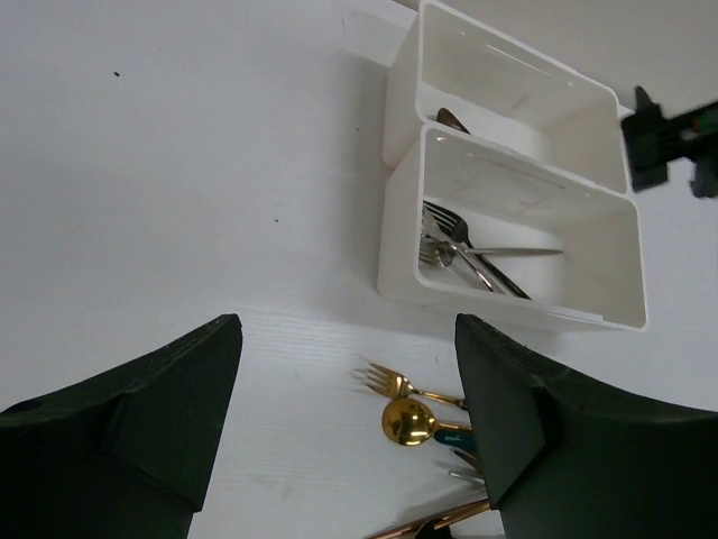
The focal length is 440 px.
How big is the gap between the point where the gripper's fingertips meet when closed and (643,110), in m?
0.221

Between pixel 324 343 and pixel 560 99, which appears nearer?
pixel 324 343

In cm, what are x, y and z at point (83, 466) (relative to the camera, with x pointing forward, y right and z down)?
(6.6, -4.2, 2.9)

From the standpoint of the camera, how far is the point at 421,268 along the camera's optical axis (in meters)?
0.433

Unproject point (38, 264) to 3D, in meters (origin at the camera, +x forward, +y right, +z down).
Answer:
(0.309, -0.230, -0.008)

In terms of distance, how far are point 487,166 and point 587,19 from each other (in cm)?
29.5

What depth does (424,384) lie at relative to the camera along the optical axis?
40.9cm

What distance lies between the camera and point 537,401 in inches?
3.10

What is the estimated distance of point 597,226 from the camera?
1.593ft

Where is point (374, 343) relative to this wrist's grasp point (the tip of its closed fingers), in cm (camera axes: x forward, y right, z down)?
(25.0, 1.7, 4.5)

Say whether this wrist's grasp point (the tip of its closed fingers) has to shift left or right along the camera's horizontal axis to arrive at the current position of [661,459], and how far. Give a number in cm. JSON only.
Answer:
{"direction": "right", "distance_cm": 4.0}

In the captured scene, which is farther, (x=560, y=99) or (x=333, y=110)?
(x=560, y=99)

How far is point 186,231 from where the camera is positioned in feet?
1.172

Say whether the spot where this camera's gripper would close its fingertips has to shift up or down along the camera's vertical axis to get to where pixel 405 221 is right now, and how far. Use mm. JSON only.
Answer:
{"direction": "up", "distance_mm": 60}

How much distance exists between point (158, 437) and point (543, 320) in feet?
1.283

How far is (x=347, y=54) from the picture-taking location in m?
0.472

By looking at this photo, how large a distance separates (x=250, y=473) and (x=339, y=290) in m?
0.165

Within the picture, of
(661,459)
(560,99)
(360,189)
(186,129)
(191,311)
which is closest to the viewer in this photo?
(661,459)

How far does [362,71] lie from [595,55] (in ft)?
1.127

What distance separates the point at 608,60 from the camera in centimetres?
59.6

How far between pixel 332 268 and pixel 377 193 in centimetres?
9.6

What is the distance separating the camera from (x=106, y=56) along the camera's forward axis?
1.202ft

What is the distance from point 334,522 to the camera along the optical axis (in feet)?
1.138

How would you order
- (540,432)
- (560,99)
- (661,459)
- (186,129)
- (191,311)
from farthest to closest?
(560,99), (186,129), (191,311), (540,432), (661,459)

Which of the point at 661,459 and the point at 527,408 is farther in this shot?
the point at 527,408

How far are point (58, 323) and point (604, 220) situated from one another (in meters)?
0.518

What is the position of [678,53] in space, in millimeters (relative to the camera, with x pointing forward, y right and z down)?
(579, 421, -296)
